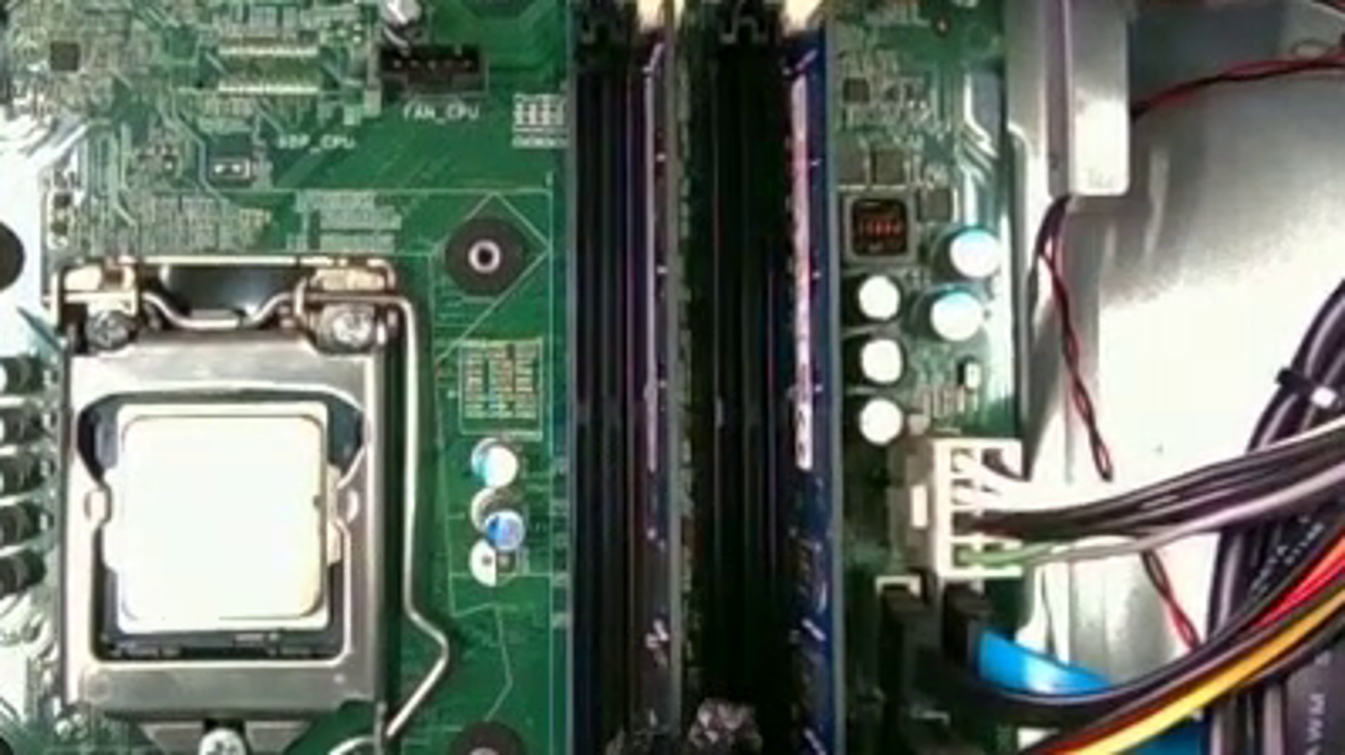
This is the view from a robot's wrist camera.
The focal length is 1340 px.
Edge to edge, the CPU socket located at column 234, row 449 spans 48 mm.
